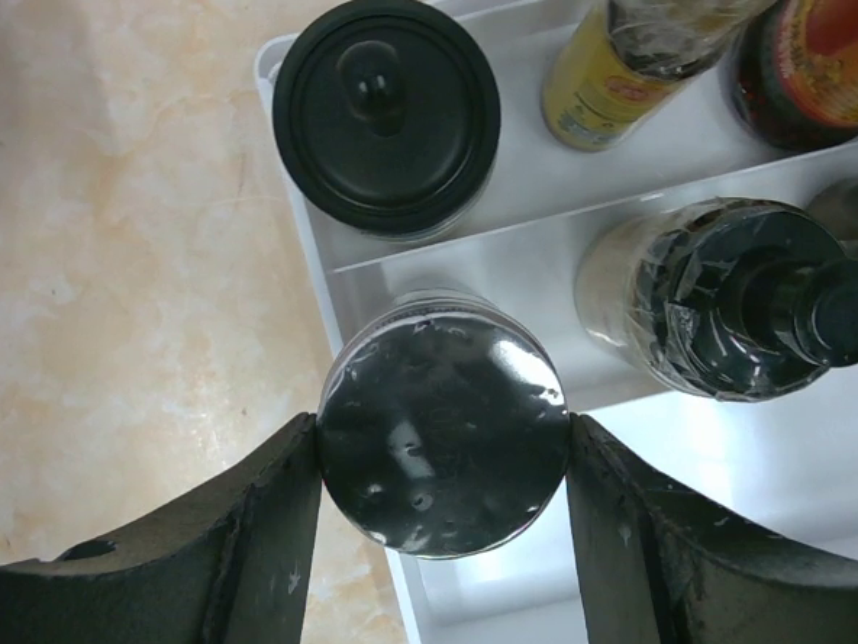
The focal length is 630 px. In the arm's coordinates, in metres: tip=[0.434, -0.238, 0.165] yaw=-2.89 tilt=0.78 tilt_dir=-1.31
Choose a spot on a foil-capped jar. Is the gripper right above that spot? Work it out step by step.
Foil-capped jar: pixel (444, 428)
Spot straight below the gripper: (444, 429)
Gap right in the picture ≈ 0.000 m
Gap up in the picture ≈ 0.004 m
Picture right, in the arm's axes = (cos(yaw), sin(yaw)) = (cos(-2.89), sin(-2.89)) = (-0.969, -0.249)
Picture up, in the arm's axes = (-sin(yaw), cos(yaw)) = (0.249, -0.969)
Move = gap right × picture right + gap up × picture up = 0.000 × (-0.969, -0.249) + 0.004 × (0.249, -0.969) = (0.001, -0.004) m
Target = tip + move = (0.434, -0.238) + (0.001, -0.004) = (0.435, -0.242) m
Length of the move = √(0.001² + (-0.004)²) = 0.004 m
Lined up (within 0.02 m)? 0.004 < 0.02, so yes
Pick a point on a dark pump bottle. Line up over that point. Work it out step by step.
Dark pump bottle: pixel (734, 305)
Spot straight below the gripper: (444, 429)
Gap right in the picture ≈ 0.078 m
Gap up in the picture ≈ 0.030 m
Picture right, in the arm's axes = (cos(yaw), sin(yaw)) = (cos(-2.89), sin(-2.89)) = (-0.969, -0.249)
Picture up, in the arm's axes = (-sin(yaw), cos(yaw)) = (0.249, -0.969)
Move = gap right × picture right + gap up × picture up = 0.078 × (-0.969, -0.249) + 0.030 × (0.249, -0.969) = (-0.068, -0.048) m
Target = tip + move = (0.434, -0.238) + (-0.068, -0.048) = (0.366, -0.286) m
Length of the move = √((-0.068)² + (-0.048)²) = 0.083 m
Lined up to begin with (within 0.02 m)? 0.083 ≥ 0.02, so no
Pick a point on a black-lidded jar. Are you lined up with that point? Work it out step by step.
Black-lidded jar: pixel (384, 113)
Spot straight below the gripper: (444, 429)
Gap right in the picture ≈ -0.013 m
Gap up in the picture ≈ 0.071 m
Picture right, in the arm's axes = (cos(yaw), sin(yaw)) = (cos(-2.89), sin(-2.89)) = (-0.969, -0.249)
Picture up, in the arm's axes = (-sin(yaw), cos(yaw)) = (0.249, -0.969)
Move = gap right × picture right + gap up × picture up = -0.013 × (-0.969, -0.249) + 0.071 × (0.249, -0.969) = (0.030, -0.066) m
Target = tip + move = (0.434, -0.238) + (0.030, -0.066) = (0.464, -0.304) m
Length of the move = √(0.030² + (-0.066)²) = 0.072 m
Lined up (within 0.02 m)? 0.072 ≥ 0.02, so no
